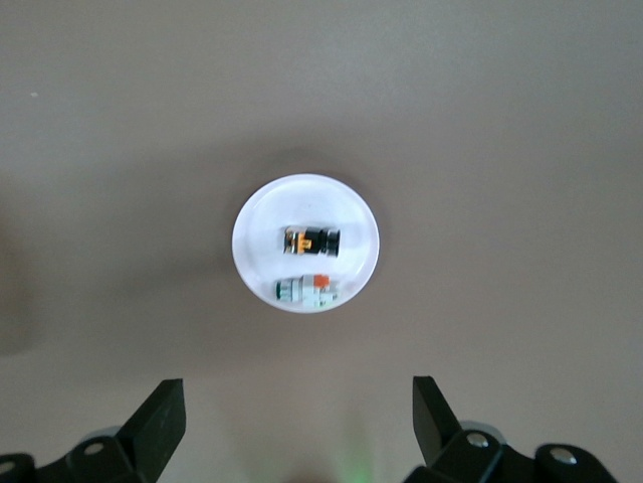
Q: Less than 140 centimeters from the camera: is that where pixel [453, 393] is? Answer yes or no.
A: Yes
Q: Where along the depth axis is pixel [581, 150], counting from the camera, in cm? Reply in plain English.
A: Roughly 47.4 centimeters from the viewpoint.
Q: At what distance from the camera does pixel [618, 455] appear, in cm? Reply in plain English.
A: Roughly 65.4 centimeters.
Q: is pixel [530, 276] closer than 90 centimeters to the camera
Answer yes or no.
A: Yes
